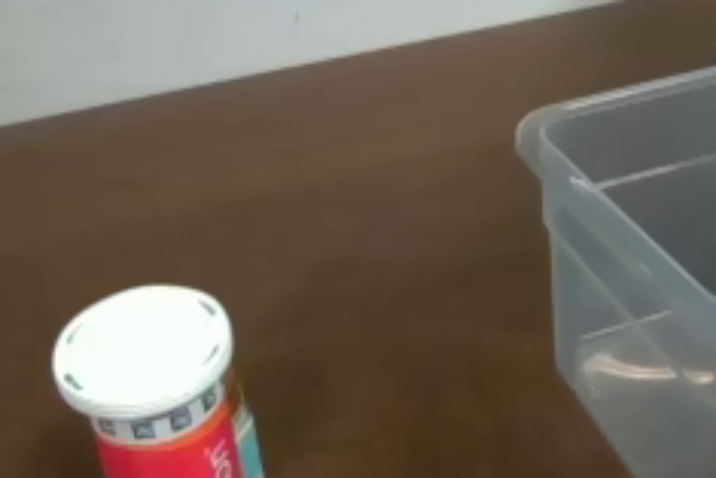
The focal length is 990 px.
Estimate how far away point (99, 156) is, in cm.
56.3
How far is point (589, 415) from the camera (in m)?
0.347
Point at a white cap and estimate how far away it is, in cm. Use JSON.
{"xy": [144, 351], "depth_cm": 18.2}
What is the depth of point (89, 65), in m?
0.613
